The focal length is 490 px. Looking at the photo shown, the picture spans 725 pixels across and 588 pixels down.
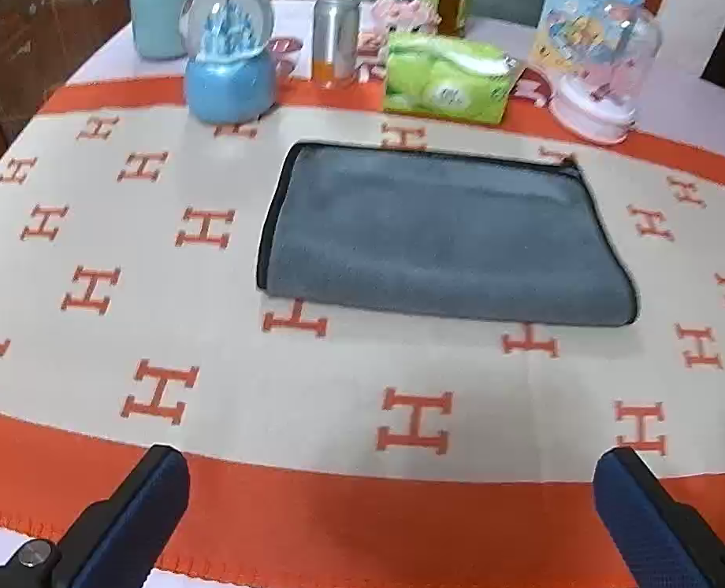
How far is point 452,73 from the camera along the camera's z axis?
0.47 meters

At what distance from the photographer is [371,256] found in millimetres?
363

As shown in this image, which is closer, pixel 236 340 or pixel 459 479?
pixel 459 479

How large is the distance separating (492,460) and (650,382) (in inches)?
6.11

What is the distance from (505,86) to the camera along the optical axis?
46.7cm

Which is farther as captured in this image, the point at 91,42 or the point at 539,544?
the point at 91,42

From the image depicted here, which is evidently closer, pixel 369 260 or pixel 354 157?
pixel 369 260

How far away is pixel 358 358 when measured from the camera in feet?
1.10

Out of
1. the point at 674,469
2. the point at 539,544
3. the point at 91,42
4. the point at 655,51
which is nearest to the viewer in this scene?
the point at 539,544

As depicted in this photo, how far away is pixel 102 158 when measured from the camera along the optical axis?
17.68 inches

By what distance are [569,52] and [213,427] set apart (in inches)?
26.41

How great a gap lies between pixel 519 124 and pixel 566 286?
0.843 ft

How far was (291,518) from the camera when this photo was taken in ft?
0.88

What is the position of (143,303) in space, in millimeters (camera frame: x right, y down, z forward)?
(-170, 6, 350)

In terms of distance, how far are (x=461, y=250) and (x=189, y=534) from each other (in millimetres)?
288

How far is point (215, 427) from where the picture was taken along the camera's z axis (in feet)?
0.98

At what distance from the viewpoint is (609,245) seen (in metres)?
0.39

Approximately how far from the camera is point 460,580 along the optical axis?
0.25 metres

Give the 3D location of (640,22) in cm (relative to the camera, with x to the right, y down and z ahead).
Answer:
(30.1, -30.6, 41.0)

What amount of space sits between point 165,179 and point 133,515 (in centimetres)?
40.7

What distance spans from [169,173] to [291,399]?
26.5 centimetres

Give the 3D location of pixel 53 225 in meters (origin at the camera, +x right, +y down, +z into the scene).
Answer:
(-0.296, -0.068, 0.393)

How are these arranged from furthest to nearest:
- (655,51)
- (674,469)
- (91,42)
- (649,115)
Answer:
1. (91,42)
2. (649,115)
3. (655,51)
4. (674,469)
